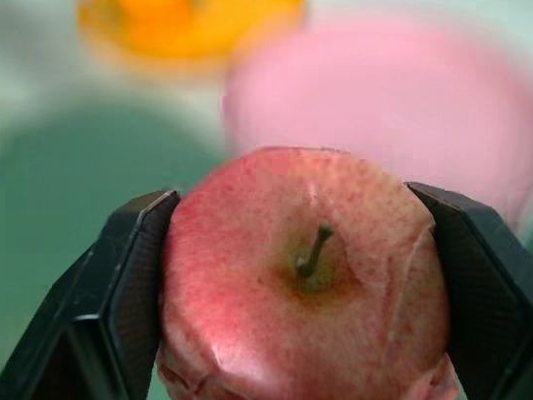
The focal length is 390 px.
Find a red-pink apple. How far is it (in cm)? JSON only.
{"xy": [266, 332], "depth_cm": 6.7}
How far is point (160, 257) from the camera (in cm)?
7.9
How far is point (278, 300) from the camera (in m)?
0.071
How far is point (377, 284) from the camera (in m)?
0.072
